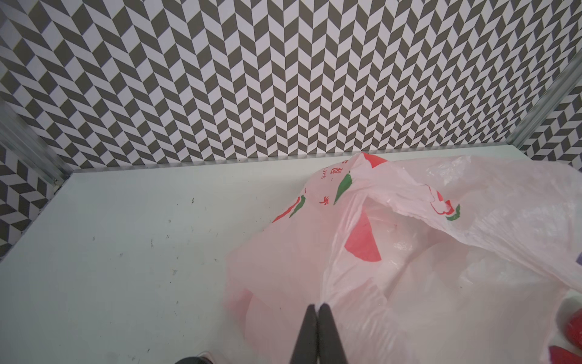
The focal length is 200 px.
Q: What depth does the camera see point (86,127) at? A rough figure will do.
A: 385 millimeters
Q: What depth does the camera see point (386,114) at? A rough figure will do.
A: 487 millimeters
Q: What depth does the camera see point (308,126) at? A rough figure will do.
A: 471 millimeters
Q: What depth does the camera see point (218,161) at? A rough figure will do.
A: 487 millimeters
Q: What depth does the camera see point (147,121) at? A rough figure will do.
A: 399 millimeters
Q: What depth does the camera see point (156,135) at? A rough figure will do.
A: 422 millimeters
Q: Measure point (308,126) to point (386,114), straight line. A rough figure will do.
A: 189 millimeters
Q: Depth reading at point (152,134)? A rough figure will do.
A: 419 millimeters
